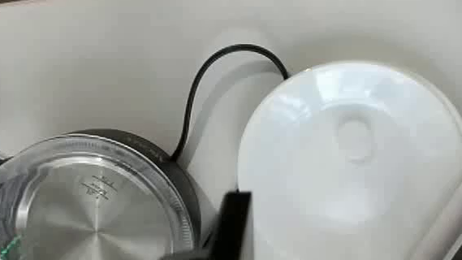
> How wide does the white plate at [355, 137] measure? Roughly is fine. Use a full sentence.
Width-wise, the white plate at [355, 137] comes in at 160mm.
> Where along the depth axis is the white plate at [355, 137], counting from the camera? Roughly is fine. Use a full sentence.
The camera is separated from the white plate at [355, 137] by 452mm.
